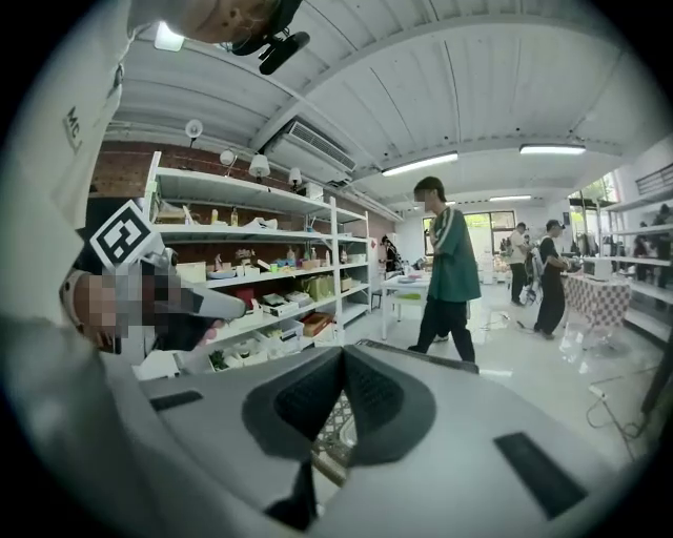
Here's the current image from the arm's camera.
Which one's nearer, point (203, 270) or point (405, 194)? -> Closer: point (203, 270)
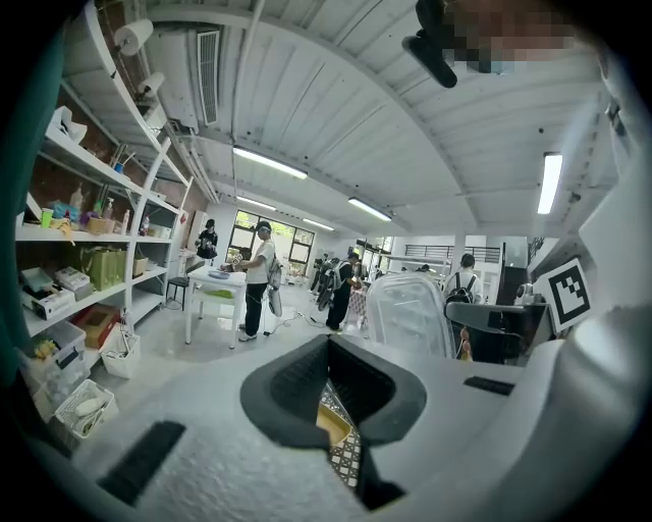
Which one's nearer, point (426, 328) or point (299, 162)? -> Closer: point (426, 328)
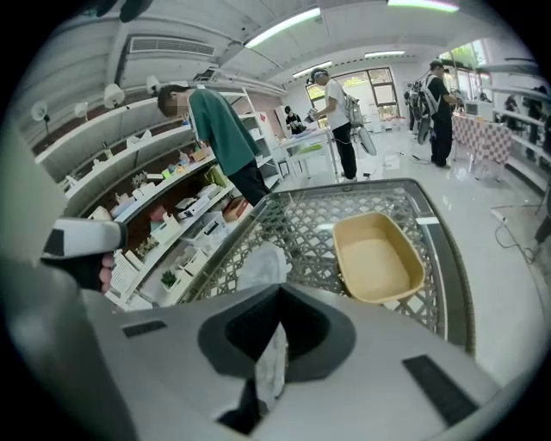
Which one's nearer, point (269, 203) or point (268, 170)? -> Closer: point (269, 203)
